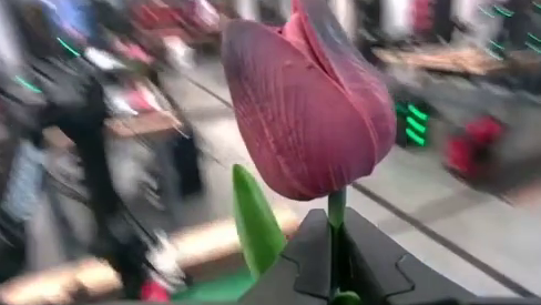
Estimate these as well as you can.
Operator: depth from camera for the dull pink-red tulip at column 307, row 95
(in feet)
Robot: 0.3
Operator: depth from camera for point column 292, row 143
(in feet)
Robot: 0.3
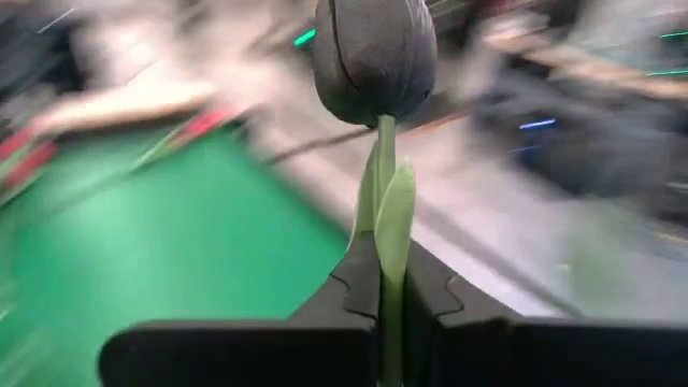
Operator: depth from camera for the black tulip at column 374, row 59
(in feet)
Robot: 0.3
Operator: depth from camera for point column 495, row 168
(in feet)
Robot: 8.8
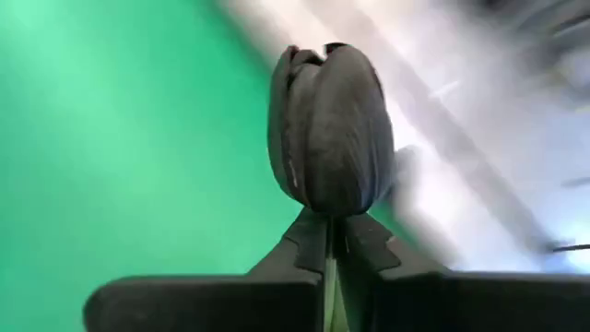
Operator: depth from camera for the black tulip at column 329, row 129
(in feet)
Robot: 0.3
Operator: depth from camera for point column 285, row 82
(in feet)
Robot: 0.3
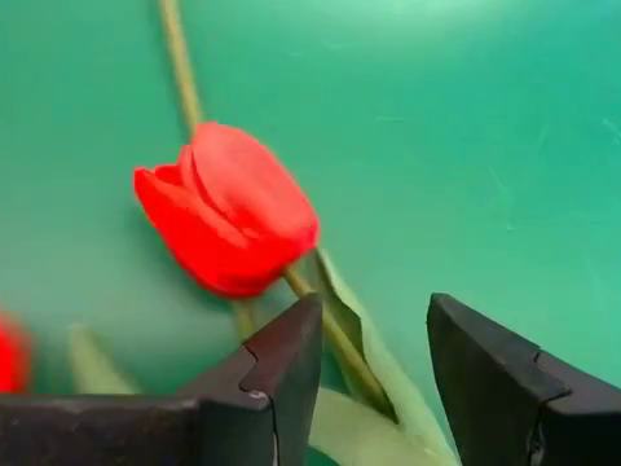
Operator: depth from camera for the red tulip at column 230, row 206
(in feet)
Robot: 0.4
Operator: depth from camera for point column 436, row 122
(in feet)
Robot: 0.6
